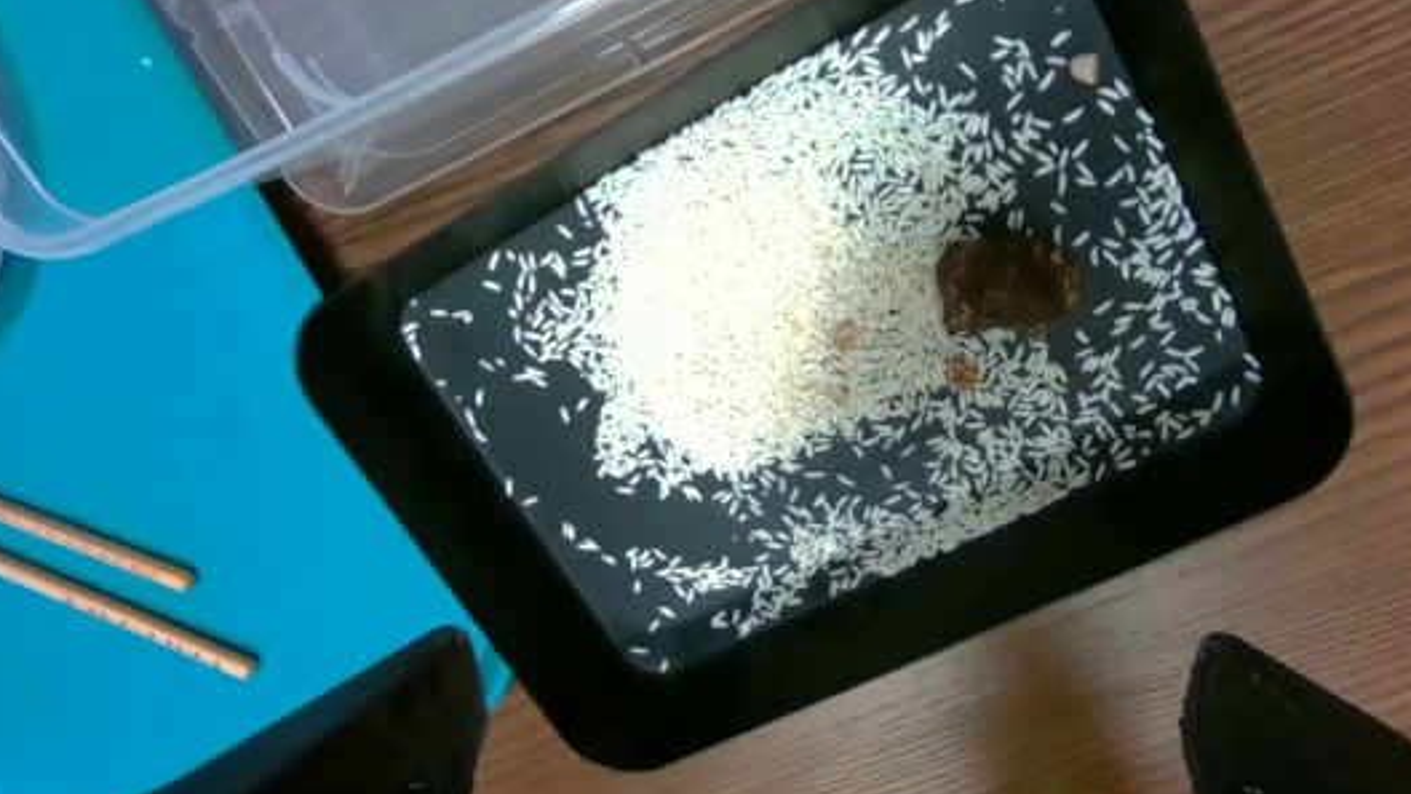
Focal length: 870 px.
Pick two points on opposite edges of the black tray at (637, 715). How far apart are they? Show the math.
Real size ~ 27.3 cm
Edges: (402, 517), (1242, 150)
Size in the image = sqrt((1242 - 402)**2 + (517 - 150)**2) = 917 px
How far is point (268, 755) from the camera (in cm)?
6.5
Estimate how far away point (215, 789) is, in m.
0.060
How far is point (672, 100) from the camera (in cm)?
25.4
